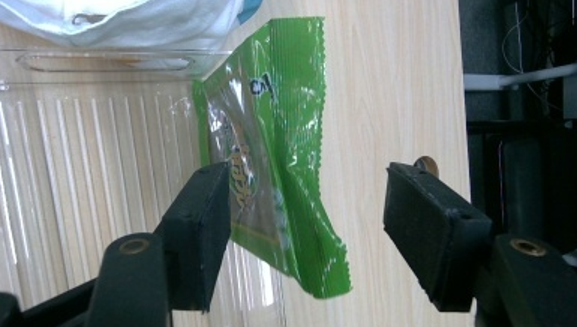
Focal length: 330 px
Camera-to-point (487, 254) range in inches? approximately 2.8 inches
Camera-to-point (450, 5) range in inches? approximately 15.5 inches
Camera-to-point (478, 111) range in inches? approximately 55.2 inches
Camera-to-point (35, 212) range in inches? approximately 8.1 inches
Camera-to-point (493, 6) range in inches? approximately 57.3 inches
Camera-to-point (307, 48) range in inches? approximately 5.1 inches
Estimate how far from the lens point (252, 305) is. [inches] approximately 11.1 inches
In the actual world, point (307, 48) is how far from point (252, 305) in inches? approximately 9.1 inches
